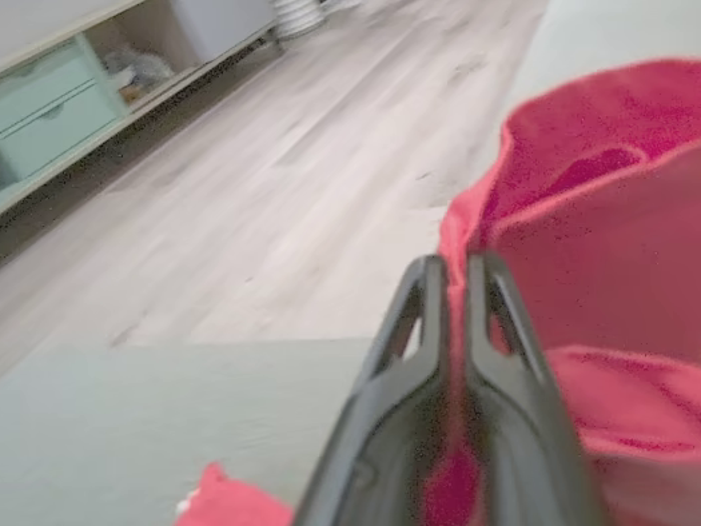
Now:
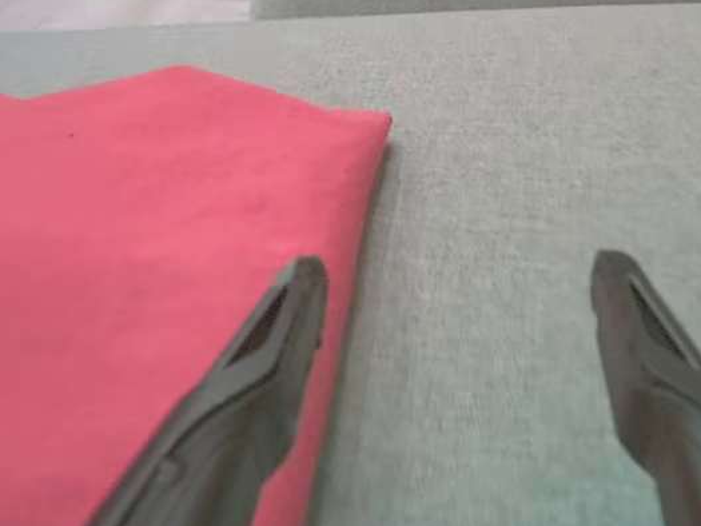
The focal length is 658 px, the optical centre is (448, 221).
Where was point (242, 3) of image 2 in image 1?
[437, 210]
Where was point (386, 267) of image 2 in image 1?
out of view
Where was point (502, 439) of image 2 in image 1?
out of view
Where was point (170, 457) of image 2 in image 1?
on the gripper
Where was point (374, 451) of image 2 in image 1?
out of view
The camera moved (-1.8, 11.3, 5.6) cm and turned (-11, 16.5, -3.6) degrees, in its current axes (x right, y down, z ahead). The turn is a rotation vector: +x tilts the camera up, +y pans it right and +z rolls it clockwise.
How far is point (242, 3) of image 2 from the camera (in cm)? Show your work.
In image 1: (437, 210)
Lens distortion: small
Without the rotation = (437, 210) rotated by (11, -16.5, 3.6) degrees = (243, 70)
Parallax in y = 70 - 3 = 67 px
Pixels from centre = 70 - 221 = -151 px
Depth = (focal length * move down - pixels from centre * move ahead) / parallax = (658 * 11.3 - (-151) * 5.6) / 67 = (7435.4 - (-845.6)) / 67 = 8281 / 67 = 123.6 cm
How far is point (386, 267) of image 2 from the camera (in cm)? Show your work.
In image 1: out of view, so can't triangulate
Estimated depth ≈ 19.0 cm
